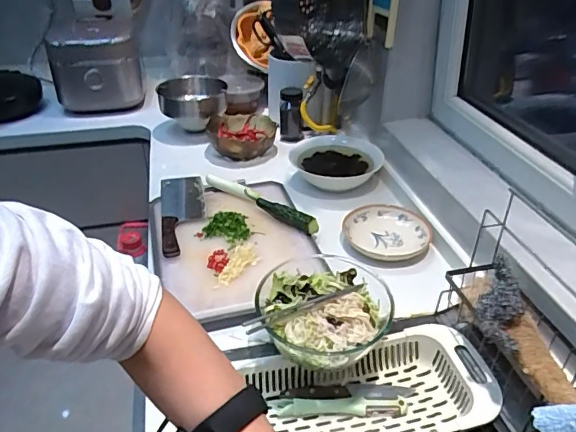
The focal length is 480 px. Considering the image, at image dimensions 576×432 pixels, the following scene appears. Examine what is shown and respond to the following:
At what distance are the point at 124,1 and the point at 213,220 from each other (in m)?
1.153

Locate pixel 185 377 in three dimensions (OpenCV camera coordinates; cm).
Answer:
(-7.8, 12.3, 36.3)

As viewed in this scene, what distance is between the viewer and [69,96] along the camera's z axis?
1.525 meters

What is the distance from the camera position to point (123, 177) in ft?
5.345

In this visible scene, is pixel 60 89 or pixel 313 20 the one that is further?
pixel 60 89

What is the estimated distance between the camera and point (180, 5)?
162.2cm

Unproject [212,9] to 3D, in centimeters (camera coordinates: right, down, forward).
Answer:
(-24.0, -65.9, 152.6)

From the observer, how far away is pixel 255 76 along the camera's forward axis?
162.4 centimetres

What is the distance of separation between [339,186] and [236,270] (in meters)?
0.408

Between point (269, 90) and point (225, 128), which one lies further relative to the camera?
point (269, 90)

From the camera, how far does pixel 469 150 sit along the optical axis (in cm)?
110.5

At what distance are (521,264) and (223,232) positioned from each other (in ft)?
1.842

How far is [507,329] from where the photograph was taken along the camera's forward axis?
66.2 cm

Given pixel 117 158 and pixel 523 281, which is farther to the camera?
pixel 117 158

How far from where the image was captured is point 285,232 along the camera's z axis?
1.006m

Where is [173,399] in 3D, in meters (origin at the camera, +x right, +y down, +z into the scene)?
(-0.086, 0.139, 0.363)

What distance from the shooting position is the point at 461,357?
2.511ft

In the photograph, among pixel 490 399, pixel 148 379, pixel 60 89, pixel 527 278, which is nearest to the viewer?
pixel 148 379

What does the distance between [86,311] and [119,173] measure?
55.45 inches

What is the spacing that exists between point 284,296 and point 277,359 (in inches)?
4.01

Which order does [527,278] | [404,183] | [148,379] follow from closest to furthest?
[148,379] < [527,278] < [404,183]

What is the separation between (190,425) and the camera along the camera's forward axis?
1.181 ft

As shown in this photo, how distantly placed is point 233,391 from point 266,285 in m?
0.410
